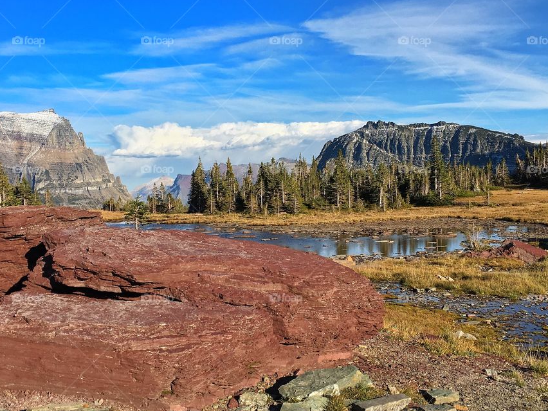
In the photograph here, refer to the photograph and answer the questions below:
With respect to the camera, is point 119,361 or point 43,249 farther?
point 43,249

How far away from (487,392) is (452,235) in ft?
174

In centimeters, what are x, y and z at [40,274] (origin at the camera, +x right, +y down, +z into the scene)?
(-668, 198, 1199)

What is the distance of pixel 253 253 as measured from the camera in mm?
12916

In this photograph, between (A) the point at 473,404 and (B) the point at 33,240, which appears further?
(B) the point at 33,240

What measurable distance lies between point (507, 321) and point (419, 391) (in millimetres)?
11569

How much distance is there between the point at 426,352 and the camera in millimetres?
13839

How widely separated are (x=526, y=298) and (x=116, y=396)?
75.6ft

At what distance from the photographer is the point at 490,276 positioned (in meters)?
28.3

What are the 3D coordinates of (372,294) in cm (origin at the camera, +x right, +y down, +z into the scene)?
(312, 285, 1335)

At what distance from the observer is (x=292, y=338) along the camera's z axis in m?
11.6

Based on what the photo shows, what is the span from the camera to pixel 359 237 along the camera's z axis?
61822mm

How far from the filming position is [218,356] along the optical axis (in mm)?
9989

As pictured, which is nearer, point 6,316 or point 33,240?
point 6,316

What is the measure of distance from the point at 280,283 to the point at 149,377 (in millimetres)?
4181

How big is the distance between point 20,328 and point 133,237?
366cm

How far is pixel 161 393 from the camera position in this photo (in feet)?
31.0

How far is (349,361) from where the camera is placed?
12.3 metres

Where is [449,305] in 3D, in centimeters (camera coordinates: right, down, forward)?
(970, 555, 2314)

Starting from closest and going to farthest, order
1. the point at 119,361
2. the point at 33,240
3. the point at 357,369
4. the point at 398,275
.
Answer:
the point at 119,361
the point at 357,369
the point at 33,240
the point at 398,275

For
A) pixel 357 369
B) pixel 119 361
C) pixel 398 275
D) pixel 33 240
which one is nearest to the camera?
pixel 119 361

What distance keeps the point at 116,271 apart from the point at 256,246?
14.7 feet

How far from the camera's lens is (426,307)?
22.6 meters
